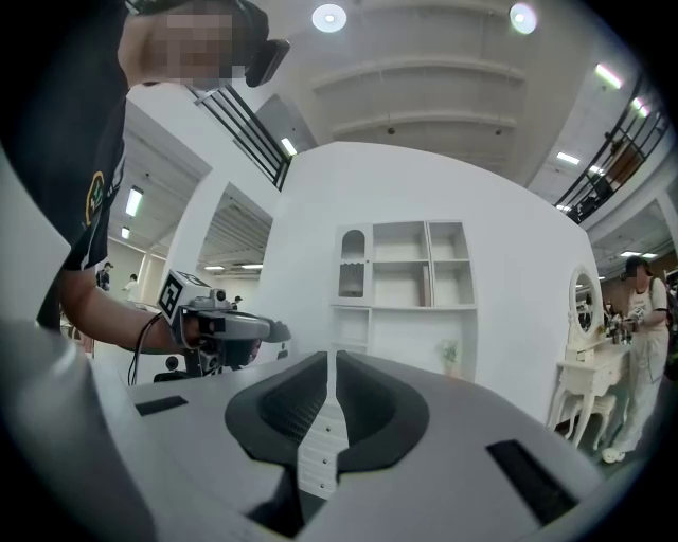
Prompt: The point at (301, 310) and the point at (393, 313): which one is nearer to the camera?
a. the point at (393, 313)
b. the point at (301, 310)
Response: a.

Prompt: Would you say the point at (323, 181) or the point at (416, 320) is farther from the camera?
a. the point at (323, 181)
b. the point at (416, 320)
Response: a.

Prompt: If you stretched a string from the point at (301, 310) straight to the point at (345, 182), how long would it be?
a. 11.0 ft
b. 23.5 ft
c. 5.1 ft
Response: c.

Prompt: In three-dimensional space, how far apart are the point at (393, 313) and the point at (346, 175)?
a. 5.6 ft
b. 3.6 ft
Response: a.

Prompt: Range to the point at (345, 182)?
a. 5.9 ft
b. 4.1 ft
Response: a.

